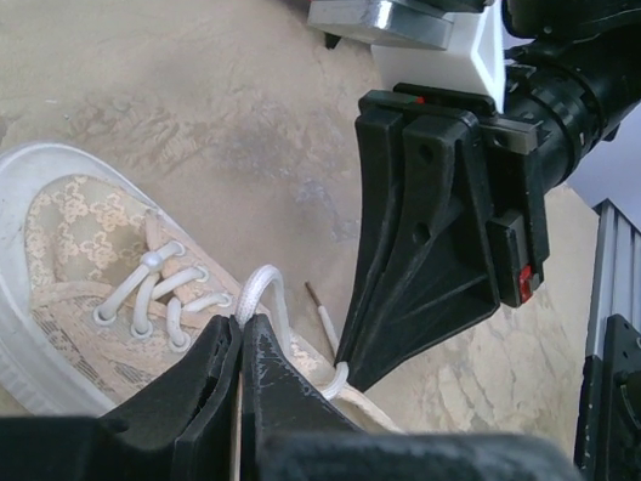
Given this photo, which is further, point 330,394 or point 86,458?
point 330,394

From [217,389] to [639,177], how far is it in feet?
2.287

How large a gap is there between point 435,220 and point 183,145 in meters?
0.189

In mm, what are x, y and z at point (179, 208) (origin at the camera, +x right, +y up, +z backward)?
(-85, 19, -304)

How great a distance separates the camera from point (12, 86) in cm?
27.6

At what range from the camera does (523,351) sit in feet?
1.446

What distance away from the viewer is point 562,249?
0.569 m

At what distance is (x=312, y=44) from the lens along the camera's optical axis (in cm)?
48.0

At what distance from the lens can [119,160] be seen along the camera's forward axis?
0.295 meters

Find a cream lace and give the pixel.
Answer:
(271, 289)

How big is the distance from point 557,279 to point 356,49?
0.300 metres

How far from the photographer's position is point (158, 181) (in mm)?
305

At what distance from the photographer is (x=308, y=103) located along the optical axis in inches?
16.98

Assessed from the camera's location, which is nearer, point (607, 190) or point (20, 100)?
point (20, 100)

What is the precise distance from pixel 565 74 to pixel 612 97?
2.4 centimetres

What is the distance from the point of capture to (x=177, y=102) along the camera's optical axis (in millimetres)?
345

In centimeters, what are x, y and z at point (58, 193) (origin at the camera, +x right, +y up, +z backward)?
(-11.1, 2.0, -21.1)

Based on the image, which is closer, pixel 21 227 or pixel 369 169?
pixel 21 227
